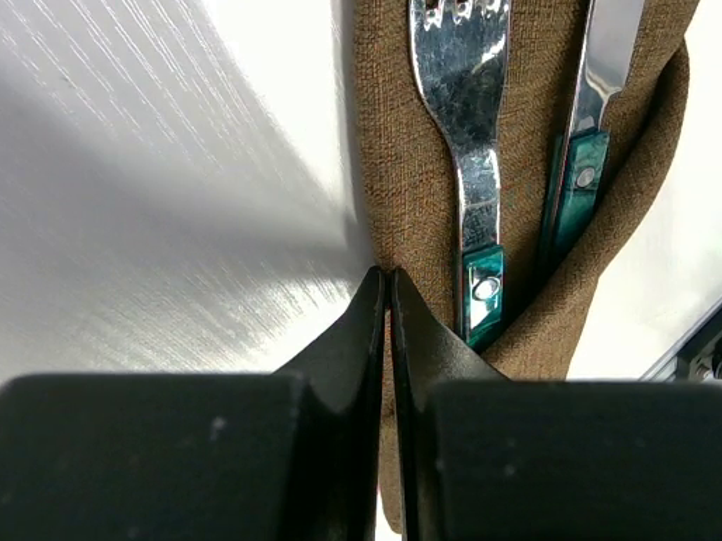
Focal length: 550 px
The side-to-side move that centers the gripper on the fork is 1.6 centimetres to the right.
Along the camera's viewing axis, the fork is 11.3 centimetres out.
